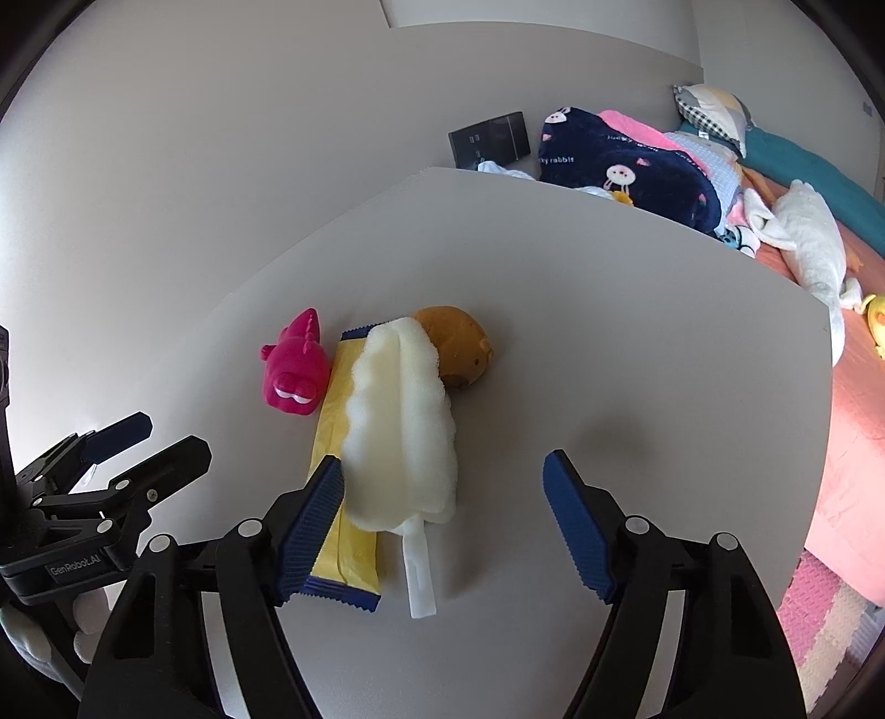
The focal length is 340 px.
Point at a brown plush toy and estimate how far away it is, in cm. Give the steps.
Location: (462, 343)
Edge pixels: (439, 306), (475, 381)
Span in the image = sqrt((475 - 439)**2 + (381 - 306)**2) = 83 px
True span ~ 4.1 cm
Depth = focal length * true span / span in the image = 340 * 4.1 / 83 = 16.8 cm
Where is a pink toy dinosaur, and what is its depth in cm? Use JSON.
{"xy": [296, 368], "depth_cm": 16.2}
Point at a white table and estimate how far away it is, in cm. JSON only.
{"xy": [636, 360], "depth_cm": 15.6}
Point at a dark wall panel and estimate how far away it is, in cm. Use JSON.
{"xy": [490, 139], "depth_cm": 43.2}
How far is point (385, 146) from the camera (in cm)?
35.2
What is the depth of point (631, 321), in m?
0.17
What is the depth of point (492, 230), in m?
0.26
